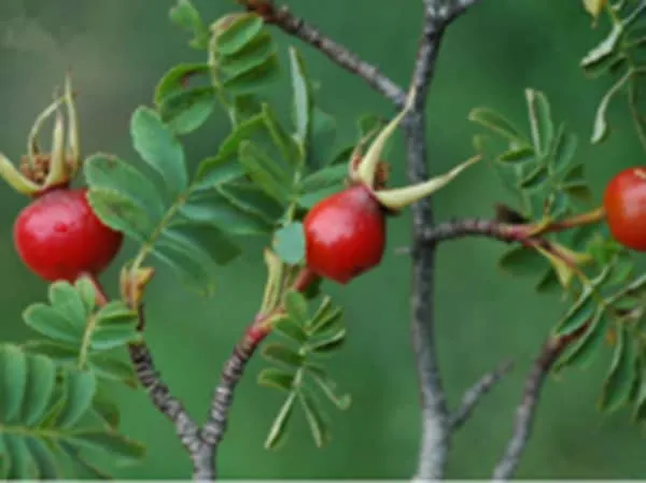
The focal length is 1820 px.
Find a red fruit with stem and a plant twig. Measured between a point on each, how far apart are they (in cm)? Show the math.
Red fruit with stem: pixel (362, 211), depth ≈ 26.2 cm
Plant twig: pixel (237, 371), depth ≈ 27.4 cm
Gap in the image plane ≈ 3.0 cm
Depth gap = 27.4 - 26.2 = 1.2 cm
Straight-line distance = √(gap in the image plane² + depth gap²) = √(3.0² + 1.2²) = 3.2 cm
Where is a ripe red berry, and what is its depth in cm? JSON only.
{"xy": [64, 237], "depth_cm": 26.8}
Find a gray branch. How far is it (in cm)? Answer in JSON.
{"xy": [530, 406], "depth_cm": 32.8}
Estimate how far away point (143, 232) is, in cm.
27.0
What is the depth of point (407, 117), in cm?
29.3
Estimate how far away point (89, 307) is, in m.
0.26
